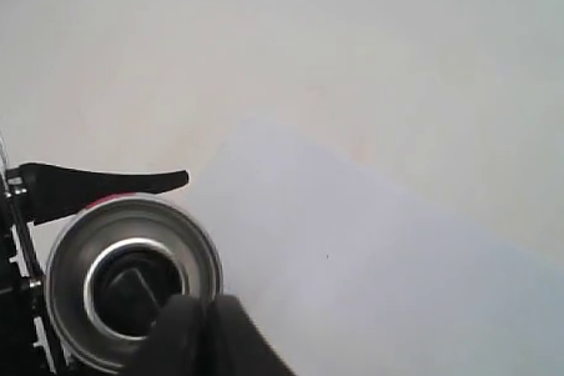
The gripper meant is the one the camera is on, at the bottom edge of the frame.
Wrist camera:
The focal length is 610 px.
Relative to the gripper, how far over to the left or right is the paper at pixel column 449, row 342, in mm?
115 millimeters right
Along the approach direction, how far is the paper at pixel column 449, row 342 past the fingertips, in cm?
about 13.8 centimeters
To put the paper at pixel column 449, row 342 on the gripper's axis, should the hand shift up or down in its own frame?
down
